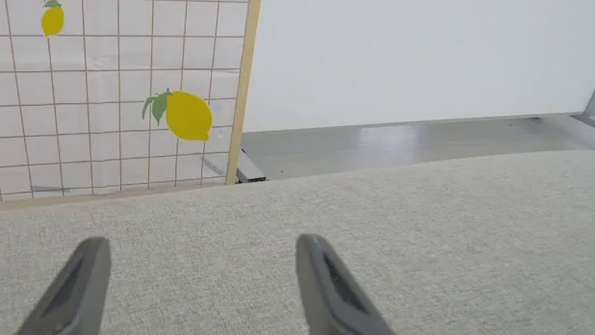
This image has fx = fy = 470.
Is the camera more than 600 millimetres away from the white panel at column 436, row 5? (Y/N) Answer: Y.
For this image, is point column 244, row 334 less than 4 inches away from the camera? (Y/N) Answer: N.
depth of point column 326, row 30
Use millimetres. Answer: 1007
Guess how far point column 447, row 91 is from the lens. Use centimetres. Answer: 125.3
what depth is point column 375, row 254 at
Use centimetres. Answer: 25.1
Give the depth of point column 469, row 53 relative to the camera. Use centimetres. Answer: 122.2
